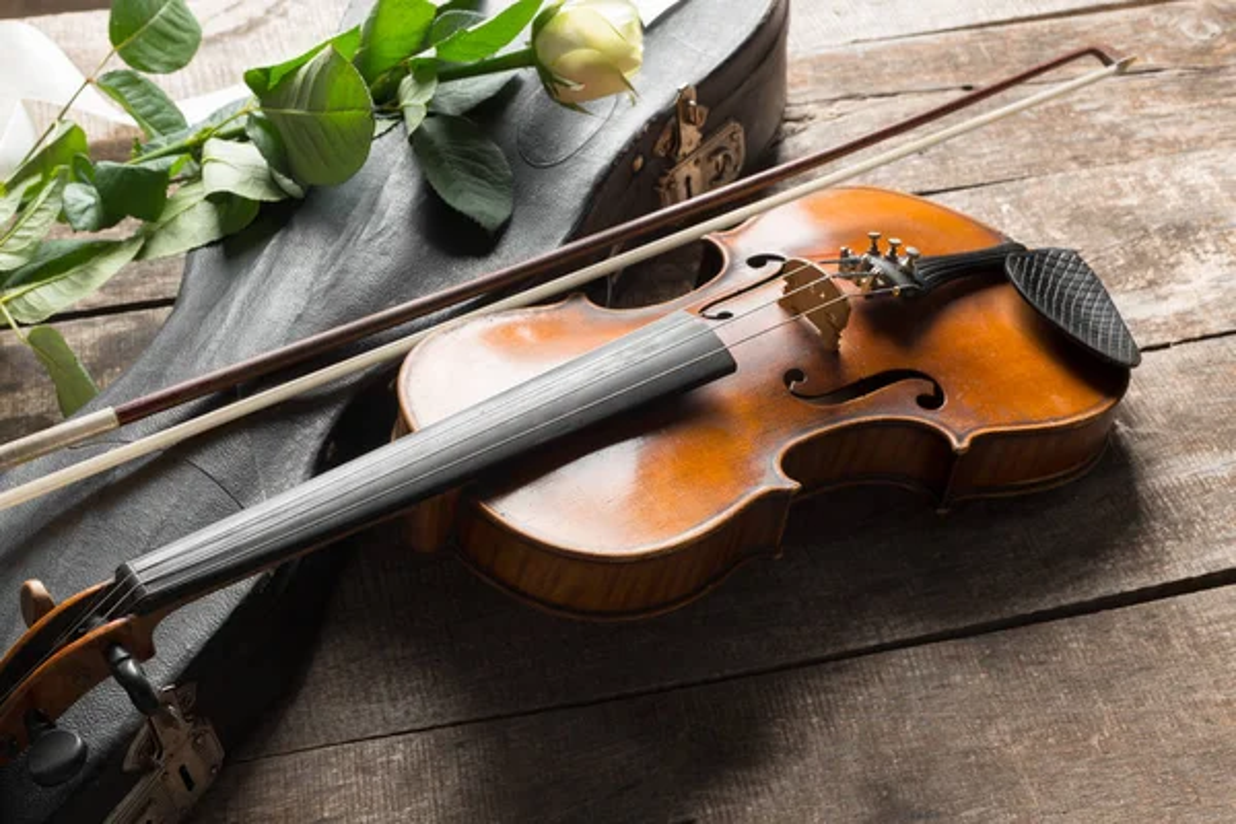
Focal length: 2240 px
<question>Is the case latch at x=697, y=151 small enough across to fit a 7 cm opening?</question>
<answer>Yes</answer>
<question>Let me know the length of the violin bridge at x=814, y=299. Reply in plain English.</question>
<answer>Roughly 4.6 cm.</answer>
<question>Depth estimate for the violin bridge at x=814, y=299, please. Reply in plain English.</question>
<answer>101.9 cm, roughly.</answer>
